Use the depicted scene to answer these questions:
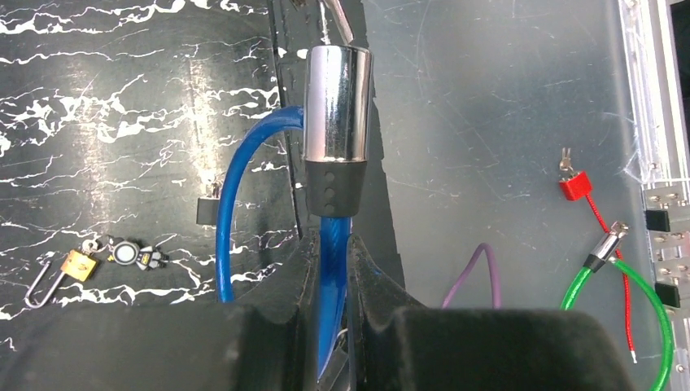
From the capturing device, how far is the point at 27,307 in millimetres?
392

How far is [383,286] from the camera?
90mm

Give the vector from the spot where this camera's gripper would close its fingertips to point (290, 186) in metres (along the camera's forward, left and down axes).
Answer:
(0.289, 0.058, -0.034)

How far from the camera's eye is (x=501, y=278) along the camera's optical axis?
47.6 centimetres

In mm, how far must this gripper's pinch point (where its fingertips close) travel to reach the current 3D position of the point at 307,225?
296

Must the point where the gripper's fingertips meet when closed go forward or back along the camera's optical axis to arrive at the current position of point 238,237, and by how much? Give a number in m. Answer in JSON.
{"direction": "forward", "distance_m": 0.278}

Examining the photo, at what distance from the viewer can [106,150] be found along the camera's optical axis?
0.41 m

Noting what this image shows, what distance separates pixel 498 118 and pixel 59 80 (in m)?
0.55

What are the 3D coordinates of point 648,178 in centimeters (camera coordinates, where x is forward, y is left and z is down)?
(51.4, -45.8, -3.0)

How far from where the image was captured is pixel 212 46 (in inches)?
16.88

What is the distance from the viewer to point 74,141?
404mm

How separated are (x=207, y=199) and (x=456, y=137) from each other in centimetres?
33.1

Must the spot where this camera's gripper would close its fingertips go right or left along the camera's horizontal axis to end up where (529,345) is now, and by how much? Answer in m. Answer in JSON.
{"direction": "right", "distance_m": 0.020}

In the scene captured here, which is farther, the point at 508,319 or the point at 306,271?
the point at 306,271

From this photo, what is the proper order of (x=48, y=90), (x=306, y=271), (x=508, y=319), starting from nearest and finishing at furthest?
(x=508, y=319) → (x=306, y=271) → (x=48, y=90)

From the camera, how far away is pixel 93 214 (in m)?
0.41

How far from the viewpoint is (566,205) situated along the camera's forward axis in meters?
0.49

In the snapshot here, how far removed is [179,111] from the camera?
421 mm

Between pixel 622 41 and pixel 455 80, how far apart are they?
10.80 inches

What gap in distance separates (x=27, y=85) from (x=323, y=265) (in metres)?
0.46

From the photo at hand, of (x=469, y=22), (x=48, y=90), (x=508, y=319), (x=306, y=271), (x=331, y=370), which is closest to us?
(x=508, y=319)

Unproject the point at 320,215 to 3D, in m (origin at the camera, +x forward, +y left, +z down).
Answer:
(0.130, 0.006, 0.006)

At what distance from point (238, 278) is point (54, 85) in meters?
0.31

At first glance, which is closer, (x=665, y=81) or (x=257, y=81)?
(x=257, y=81)

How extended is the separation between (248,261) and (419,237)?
8.62 inches

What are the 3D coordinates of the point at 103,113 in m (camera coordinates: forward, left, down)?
(0.409, 0.276, -0.100)

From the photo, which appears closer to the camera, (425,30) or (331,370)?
(331,370)
